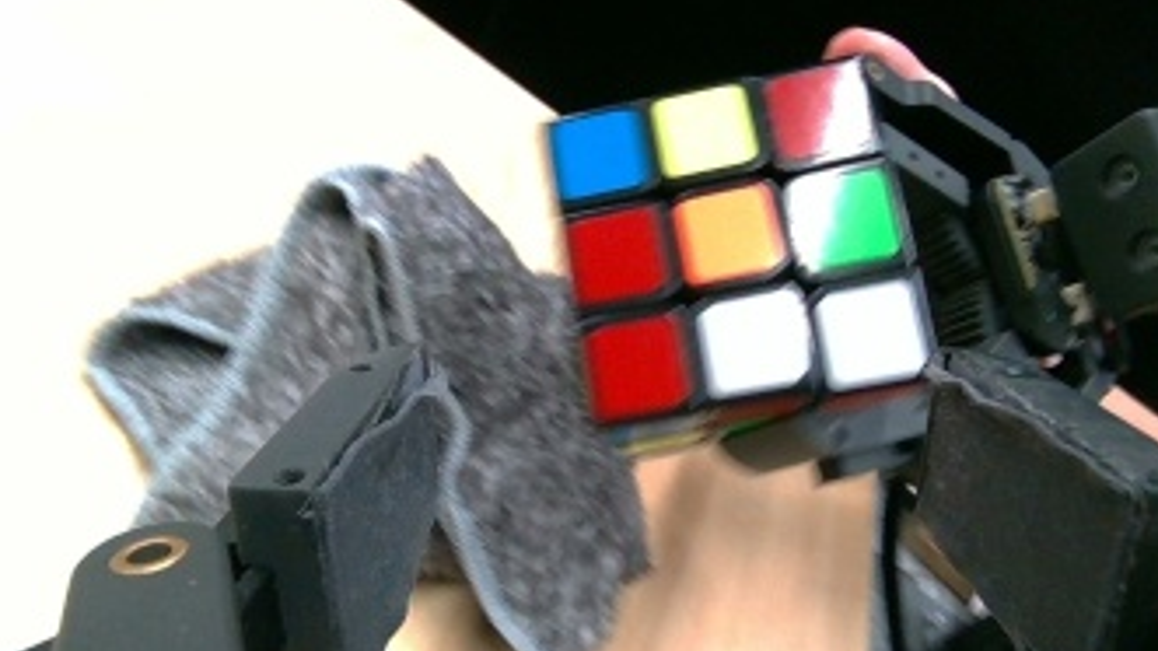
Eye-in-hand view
How much jaw opening does the colour-scrambled puzzle cube require?
A: 6.0 cm B: 2.0 cm C: 3.5 cm
A
How far is the grey cloth from where the picture was taken?
A: 19.6 cm B: 33.3 cm
A
If you measured straight from the colour-scrambled puzzle cube located at (725, 183) to the grey cloth located at (390, 271) with a ruler, what would you get?
A: 9.8 cm B: 19.9 cm
A
